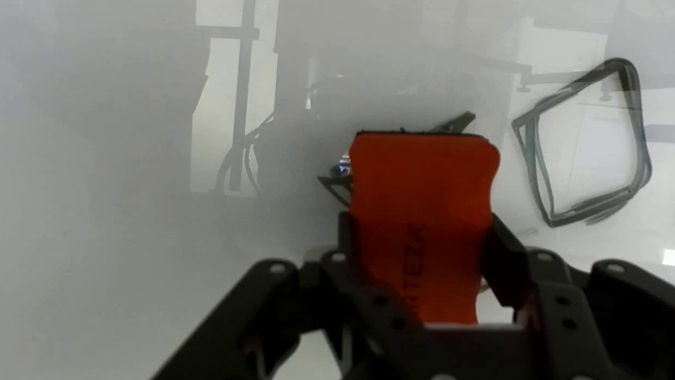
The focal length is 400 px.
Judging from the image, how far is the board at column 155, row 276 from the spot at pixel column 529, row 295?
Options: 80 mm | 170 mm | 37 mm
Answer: 170 mm
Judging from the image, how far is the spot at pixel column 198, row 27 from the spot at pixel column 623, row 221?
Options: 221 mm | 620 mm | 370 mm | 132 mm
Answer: 221 mm
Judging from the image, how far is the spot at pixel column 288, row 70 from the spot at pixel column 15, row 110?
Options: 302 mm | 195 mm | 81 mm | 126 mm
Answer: 126 mm
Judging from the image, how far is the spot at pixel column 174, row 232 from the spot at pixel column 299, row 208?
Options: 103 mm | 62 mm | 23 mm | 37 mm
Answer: 62 mm
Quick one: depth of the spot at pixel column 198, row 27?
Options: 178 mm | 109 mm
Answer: 178 mm
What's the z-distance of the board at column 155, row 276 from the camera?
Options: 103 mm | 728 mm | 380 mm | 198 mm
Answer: 198 mm
